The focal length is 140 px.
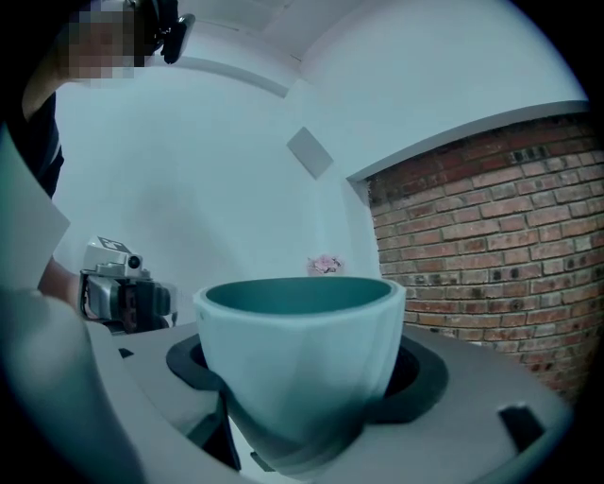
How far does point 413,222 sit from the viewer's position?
49.5 cm

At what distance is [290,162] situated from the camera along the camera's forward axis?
0.620m

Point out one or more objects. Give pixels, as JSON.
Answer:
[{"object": "pale teal cup", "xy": [300, 355]}]

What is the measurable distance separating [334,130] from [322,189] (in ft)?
0.971

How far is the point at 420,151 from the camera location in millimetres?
396

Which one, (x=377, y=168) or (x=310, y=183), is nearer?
(x=377, y=168)

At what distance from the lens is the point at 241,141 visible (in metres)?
0.500

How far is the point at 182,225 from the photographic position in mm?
363

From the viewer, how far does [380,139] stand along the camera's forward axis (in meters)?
0.454

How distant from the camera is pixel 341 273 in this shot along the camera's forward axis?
1.766ft

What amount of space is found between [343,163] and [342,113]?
0.267 meters

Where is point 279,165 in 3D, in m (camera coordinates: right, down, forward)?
(-0.100, -0.346, 0.588)

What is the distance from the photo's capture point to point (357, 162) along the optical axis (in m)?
0.539

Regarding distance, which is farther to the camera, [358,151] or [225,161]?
[358,151]

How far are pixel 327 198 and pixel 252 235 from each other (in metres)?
0.365

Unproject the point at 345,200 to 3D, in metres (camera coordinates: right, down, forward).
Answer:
(0.183, -0.177, 0.569)

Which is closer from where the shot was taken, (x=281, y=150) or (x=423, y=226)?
(x=423, y=226)

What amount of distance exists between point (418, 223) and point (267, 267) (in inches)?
24.33
